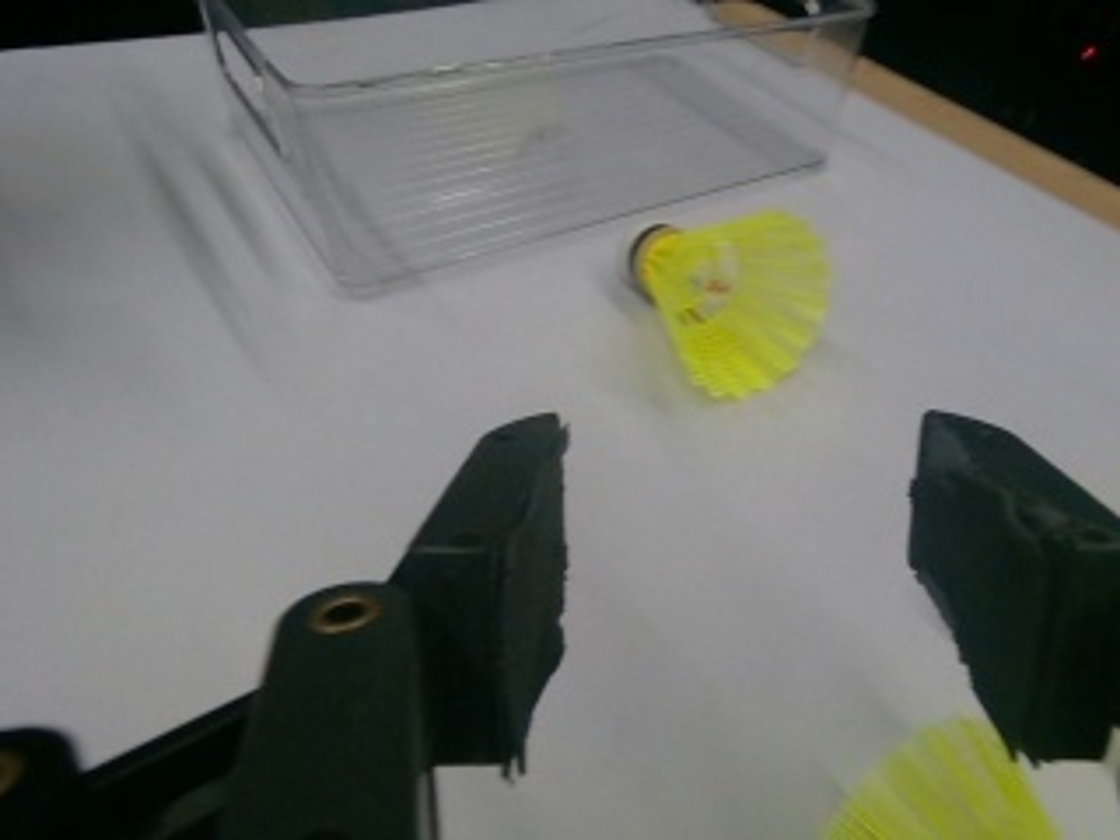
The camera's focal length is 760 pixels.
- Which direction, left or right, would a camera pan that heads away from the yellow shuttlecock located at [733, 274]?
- Left
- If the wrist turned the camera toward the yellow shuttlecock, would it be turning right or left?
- Right
